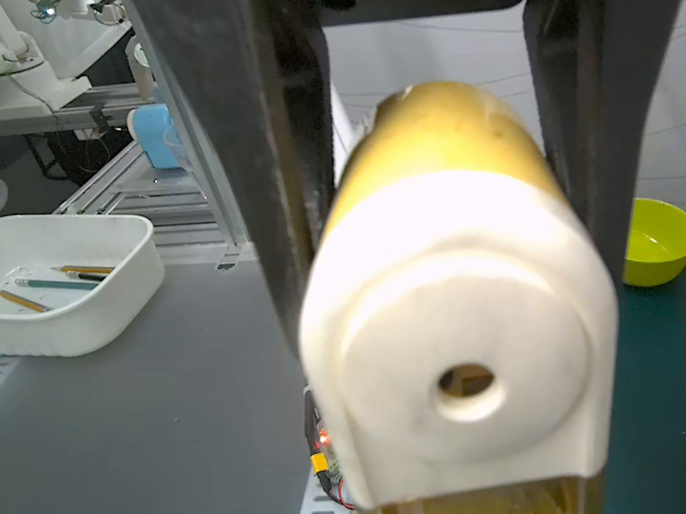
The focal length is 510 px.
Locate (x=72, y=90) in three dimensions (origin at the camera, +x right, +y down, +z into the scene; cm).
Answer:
(-52.4, -31.3, 121.9)

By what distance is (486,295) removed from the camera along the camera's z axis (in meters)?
0.060

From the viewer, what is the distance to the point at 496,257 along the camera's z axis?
0.060 metres

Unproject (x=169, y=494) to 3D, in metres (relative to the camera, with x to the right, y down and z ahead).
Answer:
(-0.128, 0.175, 0.436)

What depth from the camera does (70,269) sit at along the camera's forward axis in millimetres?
733

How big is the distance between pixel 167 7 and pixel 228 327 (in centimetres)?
53.1

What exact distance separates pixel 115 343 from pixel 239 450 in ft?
0.704

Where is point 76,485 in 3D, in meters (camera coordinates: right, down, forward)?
(-0.204, 0.173, 0.464)

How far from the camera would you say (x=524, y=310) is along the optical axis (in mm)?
60

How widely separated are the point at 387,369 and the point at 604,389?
3.1cm

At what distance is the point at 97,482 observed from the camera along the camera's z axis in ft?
1.518

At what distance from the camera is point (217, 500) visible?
0.420 m

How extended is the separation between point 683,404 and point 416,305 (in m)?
0.440

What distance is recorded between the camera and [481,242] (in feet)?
0.197

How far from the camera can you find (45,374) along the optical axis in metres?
0.583

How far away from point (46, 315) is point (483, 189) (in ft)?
1.885

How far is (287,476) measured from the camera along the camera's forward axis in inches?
16.57

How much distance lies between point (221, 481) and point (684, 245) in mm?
494

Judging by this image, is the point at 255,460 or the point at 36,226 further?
the point at 36,226
